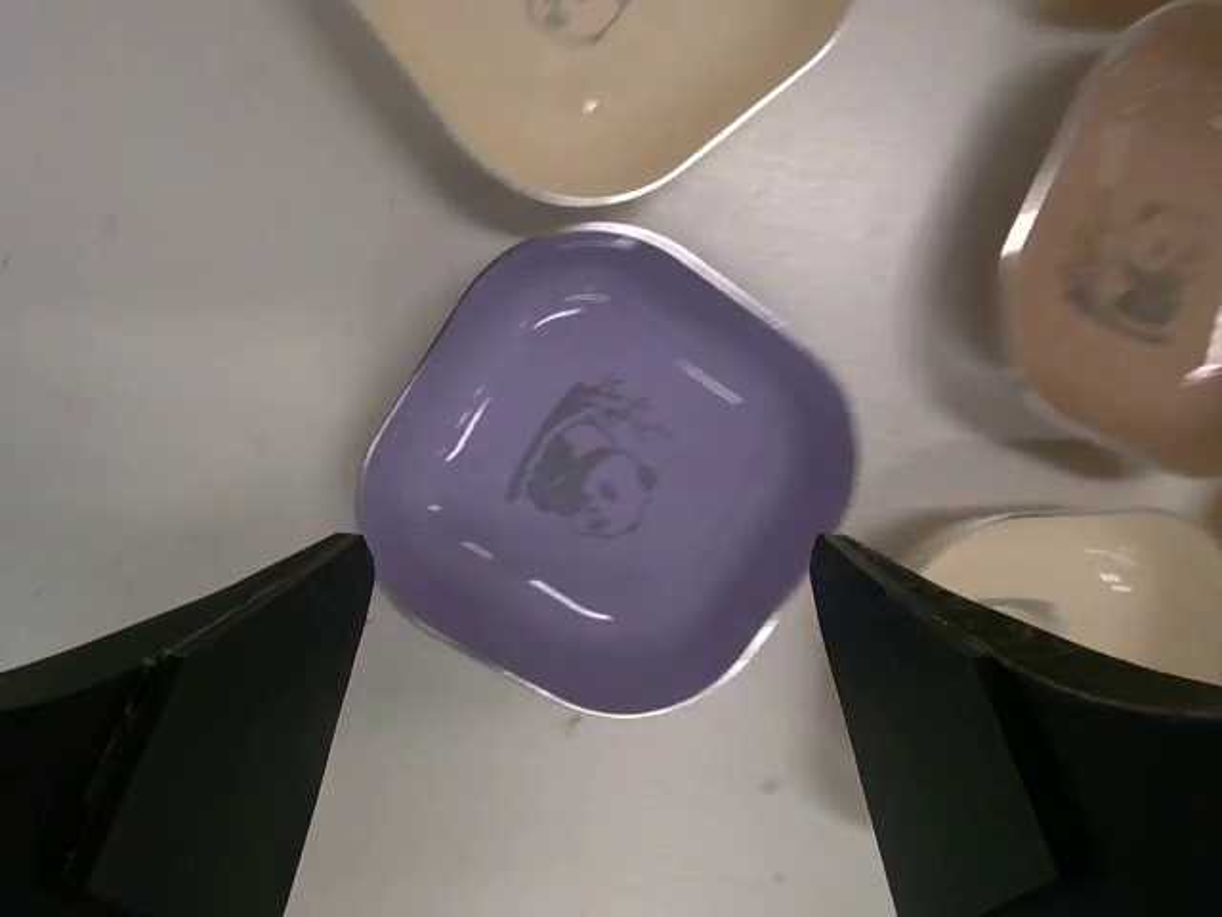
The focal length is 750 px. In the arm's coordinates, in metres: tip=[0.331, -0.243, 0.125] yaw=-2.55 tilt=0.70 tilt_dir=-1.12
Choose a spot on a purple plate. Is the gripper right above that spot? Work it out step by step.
Purple plate: pixel (608, 469)
Going straight down, the gripper lands at: (561, 450)
Error right in the picture ≈ 0.017 m
Error up in the picture ≈ -0.008 m
Picture right, in the arm's axes = (cos(yaw), sin(yaw)) = (cos(-2.55), sin(-2.55)) = (-0.830, -0.558)
Picture up, in the arm's axes = (-sin(yaw), cos(yaw)) = (0.558, -0.830)
Move = error right * picture right + error up * picture up = 0.017 * (-0.830, -0.558) + (-0.008) * (0.558, -0.830) = (-0.019, -0.003) m
Target = tip + move = (0.331, -0.243) + (-0.019, -0.003) = (0.312, -0.246) m
Distance to move = sqrt((-0.019)^2 + (-0.003)^2) = 0.019 m
Lined up (within 0.02 m)? 0.019 < 0.02, so yes
